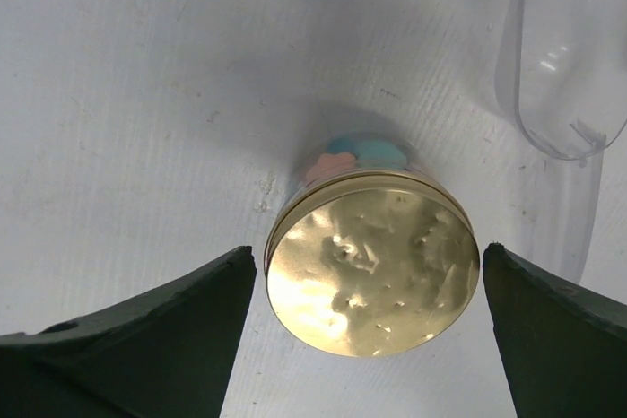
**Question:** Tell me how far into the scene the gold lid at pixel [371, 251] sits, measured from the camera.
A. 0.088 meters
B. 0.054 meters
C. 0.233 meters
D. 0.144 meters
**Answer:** D.

